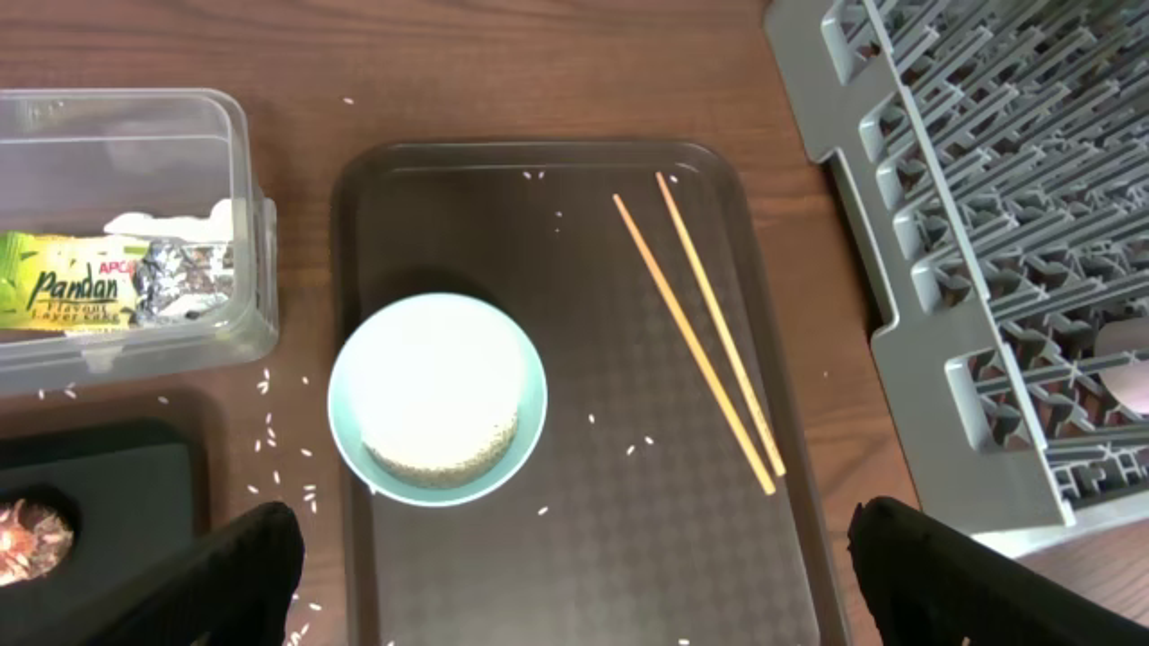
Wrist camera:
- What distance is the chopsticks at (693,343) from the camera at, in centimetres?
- 41.8 cm from the camera.
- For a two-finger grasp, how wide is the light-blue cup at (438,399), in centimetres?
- Maybe 12.0 cm.
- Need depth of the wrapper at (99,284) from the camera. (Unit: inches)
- Maybe 12.8 in.
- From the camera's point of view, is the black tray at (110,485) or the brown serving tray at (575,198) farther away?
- That's the brown serving tray.
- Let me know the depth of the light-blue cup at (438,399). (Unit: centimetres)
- 35.7 cm or so.
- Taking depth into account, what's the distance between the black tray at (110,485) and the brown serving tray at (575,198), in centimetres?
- I get 33.4 cm.
